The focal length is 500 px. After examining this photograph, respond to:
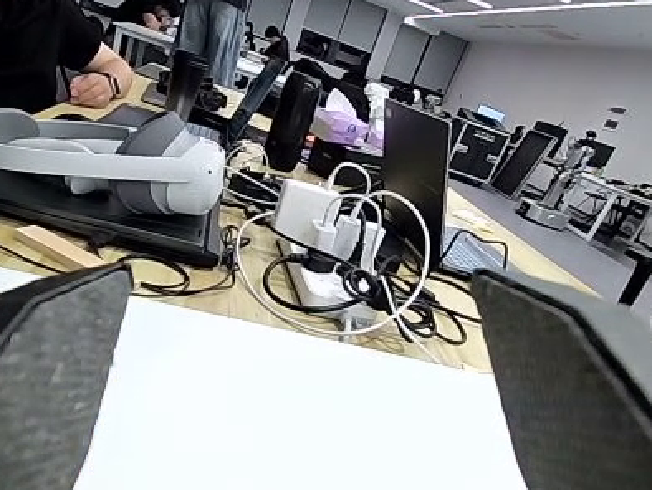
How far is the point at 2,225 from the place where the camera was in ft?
1.531

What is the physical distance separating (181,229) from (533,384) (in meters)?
0.511

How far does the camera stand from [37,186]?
1.712 ft

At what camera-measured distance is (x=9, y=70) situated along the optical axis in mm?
980

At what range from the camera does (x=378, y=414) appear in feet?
1.318

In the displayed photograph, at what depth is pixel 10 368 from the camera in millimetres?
60

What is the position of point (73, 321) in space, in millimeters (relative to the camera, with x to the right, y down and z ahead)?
(-39, 12, 75)

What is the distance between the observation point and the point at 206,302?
0.487 m

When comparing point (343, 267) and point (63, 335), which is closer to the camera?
point (63, 335)

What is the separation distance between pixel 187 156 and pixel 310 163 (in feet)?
2.398

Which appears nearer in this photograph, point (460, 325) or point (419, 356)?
point (419, 356)

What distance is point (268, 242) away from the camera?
68.5 centimetres

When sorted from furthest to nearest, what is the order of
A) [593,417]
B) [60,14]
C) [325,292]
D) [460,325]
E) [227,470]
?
[60,14] → [460,325] → [325,292] → [227,470] → [593,417]

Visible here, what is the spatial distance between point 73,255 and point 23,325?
16.88 inches

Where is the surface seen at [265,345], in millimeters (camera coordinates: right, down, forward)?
(-53, 88, 434)

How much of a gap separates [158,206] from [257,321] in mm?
173

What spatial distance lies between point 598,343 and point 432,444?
0.363 meters

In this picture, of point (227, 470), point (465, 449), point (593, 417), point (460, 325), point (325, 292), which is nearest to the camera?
point (593, 417)

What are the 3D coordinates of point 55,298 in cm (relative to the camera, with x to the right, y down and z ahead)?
(-3.9, 0.8, 7.1)

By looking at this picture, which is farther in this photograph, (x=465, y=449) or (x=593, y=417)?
(x=465, y=449)

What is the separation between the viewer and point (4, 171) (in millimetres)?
528

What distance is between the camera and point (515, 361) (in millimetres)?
83

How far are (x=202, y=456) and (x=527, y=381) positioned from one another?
268 millimetres
